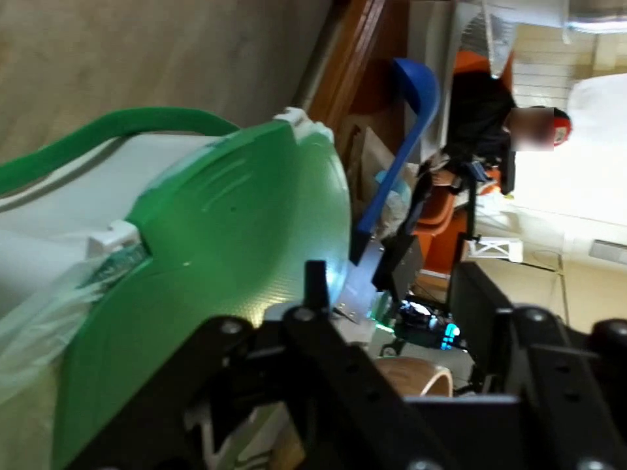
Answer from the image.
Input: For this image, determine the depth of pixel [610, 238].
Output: approx. 3681 mm
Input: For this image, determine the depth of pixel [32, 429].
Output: approx. 185 mm
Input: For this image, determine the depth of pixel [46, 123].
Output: approx. 380 mm
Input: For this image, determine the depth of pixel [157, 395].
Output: approx. 93 mm
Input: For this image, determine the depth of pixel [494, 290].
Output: approx. 142 mm
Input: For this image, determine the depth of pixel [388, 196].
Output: approx. 524 mm
